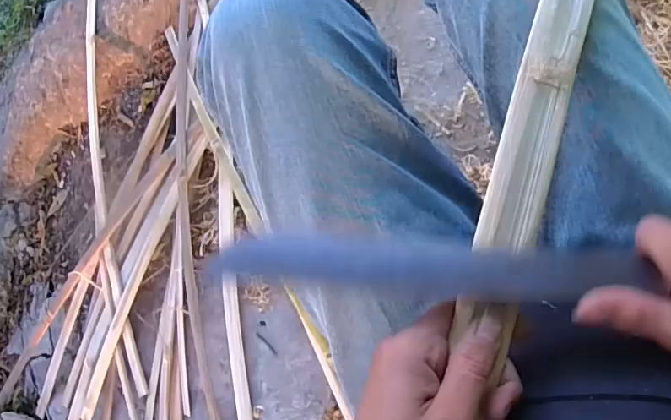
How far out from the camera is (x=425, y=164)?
1.203ft

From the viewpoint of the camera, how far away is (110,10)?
0.98m

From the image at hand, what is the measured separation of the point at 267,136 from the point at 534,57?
17.9 cm

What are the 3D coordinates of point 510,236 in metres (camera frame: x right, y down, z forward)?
(0.090, 0.013, 0.257)

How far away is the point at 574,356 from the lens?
275mm

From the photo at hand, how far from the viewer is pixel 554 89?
0.27 meters

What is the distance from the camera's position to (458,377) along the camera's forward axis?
0.23 m

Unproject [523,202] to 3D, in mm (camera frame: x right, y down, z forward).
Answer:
(98, -4, 259)

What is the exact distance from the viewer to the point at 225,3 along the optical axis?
0.36 meters

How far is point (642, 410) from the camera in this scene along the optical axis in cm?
21.1

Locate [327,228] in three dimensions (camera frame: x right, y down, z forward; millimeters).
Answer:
(-5, 12, 353)

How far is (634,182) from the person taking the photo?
287 mm

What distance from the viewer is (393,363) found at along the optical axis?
0.23 meters
